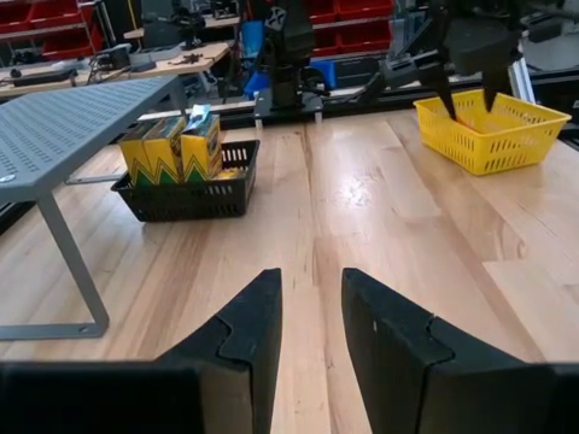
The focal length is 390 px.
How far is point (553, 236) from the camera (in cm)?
34.4
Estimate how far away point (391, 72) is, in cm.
45.1
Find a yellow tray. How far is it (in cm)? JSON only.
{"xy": [504, 142], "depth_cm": 42.9}
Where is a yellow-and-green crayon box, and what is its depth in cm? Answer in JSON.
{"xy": [150, 145], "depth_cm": 41.3}
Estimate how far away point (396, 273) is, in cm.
33.1
